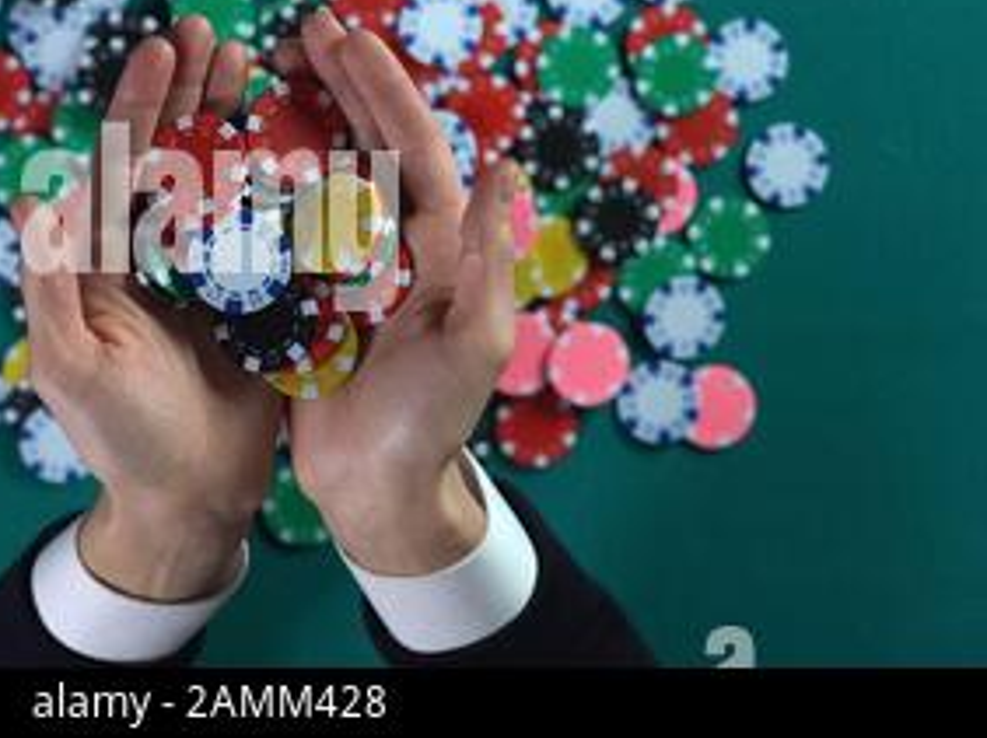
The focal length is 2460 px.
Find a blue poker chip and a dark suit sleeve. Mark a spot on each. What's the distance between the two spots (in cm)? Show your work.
Blue poker chip: at (239, 260), depth ≈ 96.4 cm
Dark suit sleeve: at (544, 620), depth ≈ 87.0 cm
Offset across the image ≈ 16.6 cm
Depth offset = 96.4 − 87.0 = 9.4 cm
Straight-line distance = √(offset across the image² + depth offset²) = √(16.6² + 9.4²) = 19.1 cm
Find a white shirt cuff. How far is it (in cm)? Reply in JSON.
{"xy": [113, 610], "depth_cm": 87.9}
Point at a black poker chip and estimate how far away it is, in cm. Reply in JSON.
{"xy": [271, 334], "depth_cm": 91.2}
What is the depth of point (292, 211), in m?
0.997
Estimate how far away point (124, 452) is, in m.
0.856
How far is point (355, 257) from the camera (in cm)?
96.4
